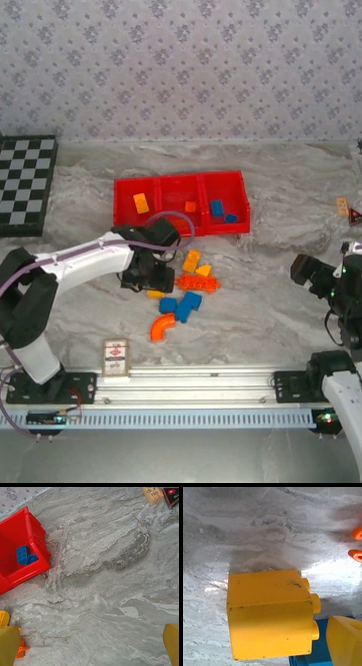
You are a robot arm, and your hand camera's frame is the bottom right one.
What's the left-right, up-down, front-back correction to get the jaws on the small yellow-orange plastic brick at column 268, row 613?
Move the gripper 0.4 inches to the right, 0.2 inches up and 0.2 inches forward.
